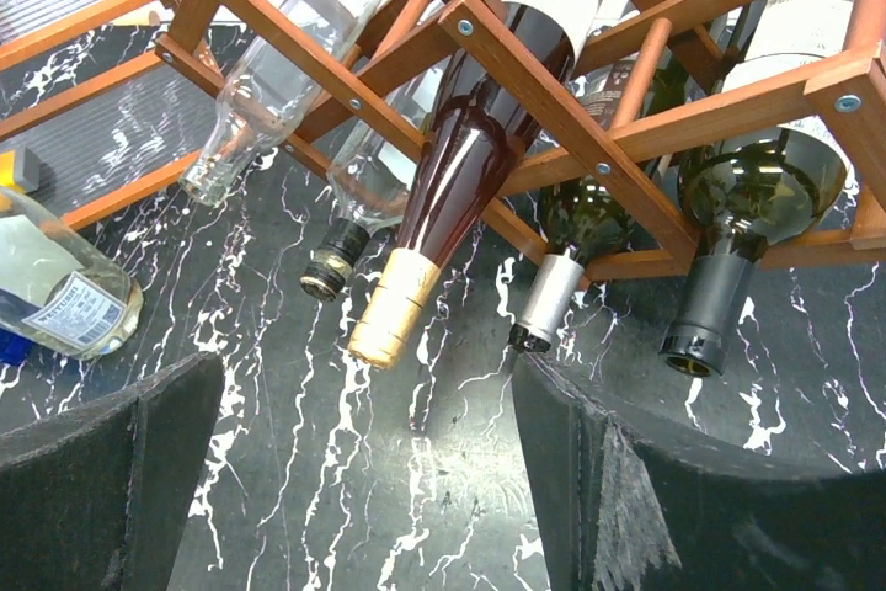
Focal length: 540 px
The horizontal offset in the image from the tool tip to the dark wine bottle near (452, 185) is 4.1 cm right.
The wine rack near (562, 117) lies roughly 18.4 cm from the fingertips.
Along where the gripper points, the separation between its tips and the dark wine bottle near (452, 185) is 15.7 cm.
